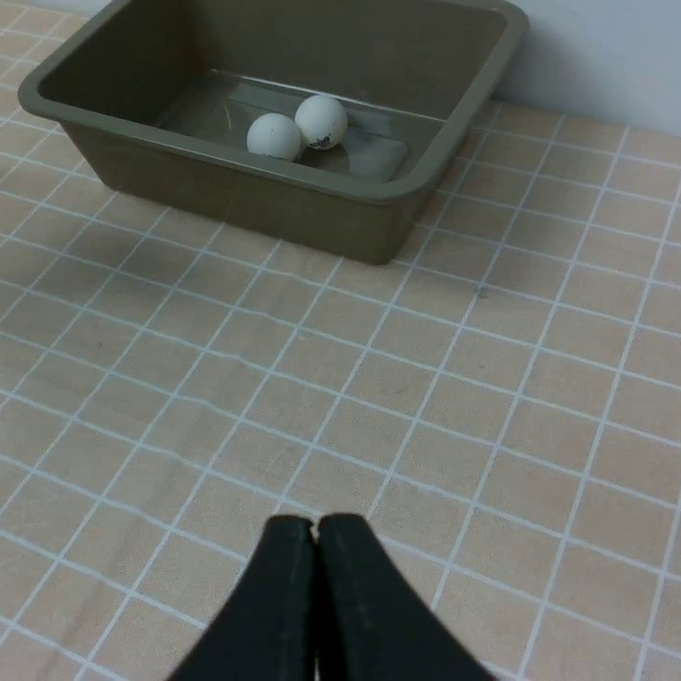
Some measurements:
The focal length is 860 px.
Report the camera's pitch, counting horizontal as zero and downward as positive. approx. 49°
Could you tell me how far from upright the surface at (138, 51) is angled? approx. 10°
